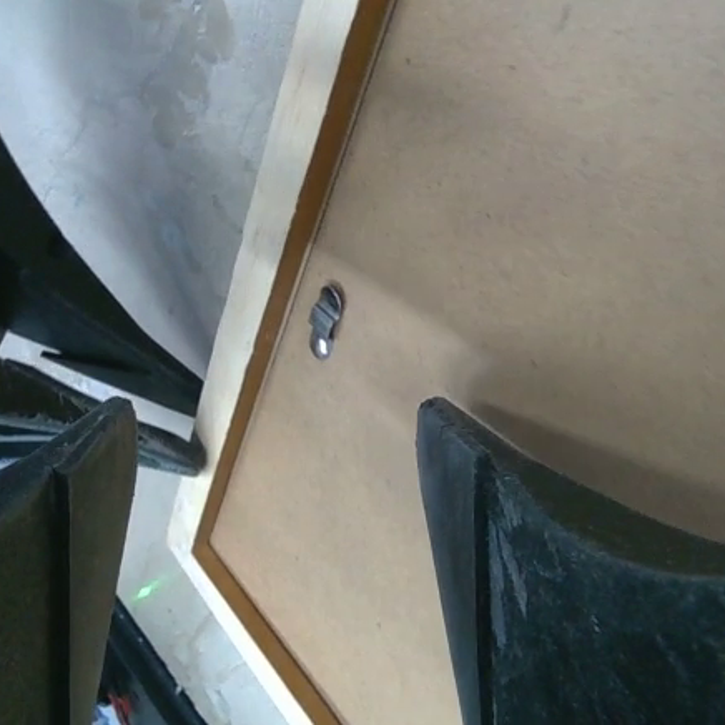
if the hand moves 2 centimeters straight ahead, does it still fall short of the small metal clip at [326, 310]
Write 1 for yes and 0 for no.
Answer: 1
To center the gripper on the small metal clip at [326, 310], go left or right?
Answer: It's right for the small metal clip at [326, 310].
